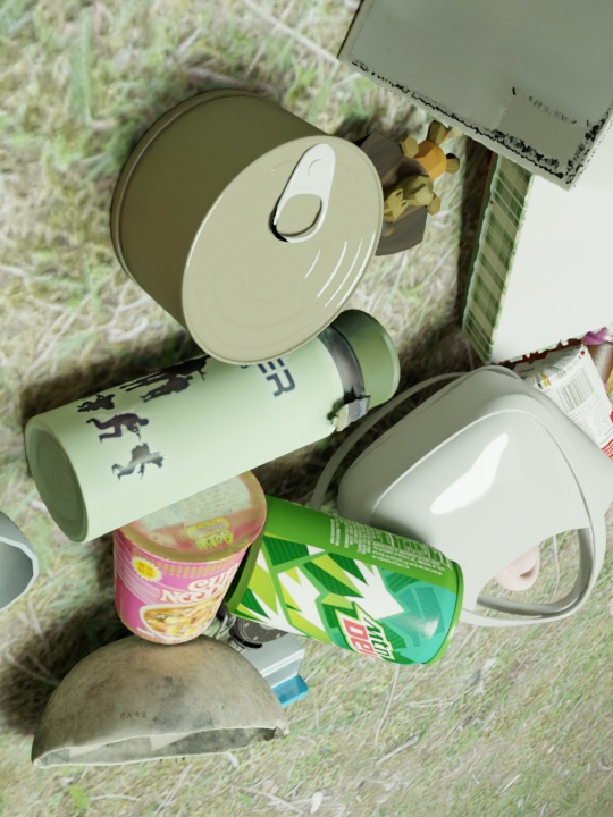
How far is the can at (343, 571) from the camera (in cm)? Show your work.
Edge pixels: (247, 555), (458, 620)
Physical span parallel to the image plane ≈ 14.8 cm
Apparent span = √((458 - 247)² + (620 - 555)²) = 221 px
Focal length ≈ 1040 px
Distance from the camera = focal length × physical span / apparent span = 1040 × 14.8 / 221 = 69.6 cm
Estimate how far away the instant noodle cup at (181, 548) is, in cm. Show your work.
Edge pixels: (114, 591), (264, 525)
Physical span parallel to the image plane ≈ 10.5 cm
Apparent span = √((264 - 114)² + (591 - 525)²) = 164 px
Distance from the camera = focal length × physical span / apparent span = 1040 × 10.5 / 164 = 66.6 cm
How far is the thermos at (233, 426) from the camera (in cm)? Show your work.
Edge pixels: (37, 488), (396, 351)
Physical span parallel to the image plane ≈ 23.0 cm
Apparent span = √((396 - 37)² + (488 - 351)²) = 384 px
Distance from the camera = focal length × physical span / apparent span = 1040 × 23.0 / 384 = 62.3 cm
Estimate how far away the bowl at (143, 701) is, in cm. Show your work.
Edge pixels: (33, 739), (284, 712)
Physical span parallel to the image plane ≈ 17.6 cm
Apparent span = √((284 - 33)² + (739 - 712)²) = 252 px
Distance from the camera = focal length × physical span / apparent span = 1040 × 17.6 / 252 = 72.6 cm
